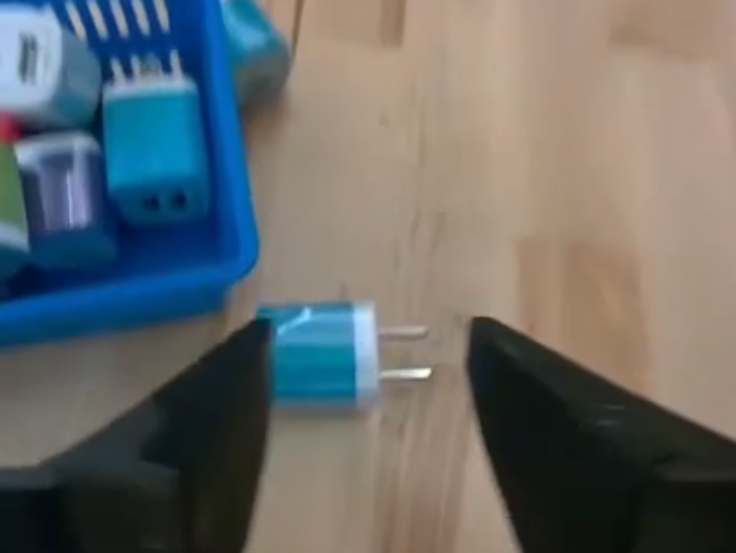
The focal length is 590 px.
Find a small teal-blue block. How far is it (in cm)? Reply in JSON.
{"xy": [154, 132], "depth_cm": 19.1}
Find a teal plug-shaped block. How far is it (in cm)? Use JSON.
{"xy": [260, 52], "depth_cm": 21.1}
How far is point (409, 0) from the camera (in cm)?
25.9
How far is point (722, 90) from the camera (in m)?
0.242
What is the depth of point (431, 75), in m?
0.243
